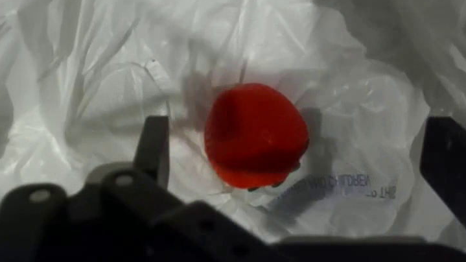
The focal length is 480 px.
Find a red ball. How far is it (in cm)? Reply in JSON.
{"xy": [256, 137], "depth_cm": 19.4}
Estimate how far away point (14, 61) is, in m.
0.20
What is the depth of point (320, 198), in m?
0.22
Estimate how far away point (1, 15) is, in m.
0.18
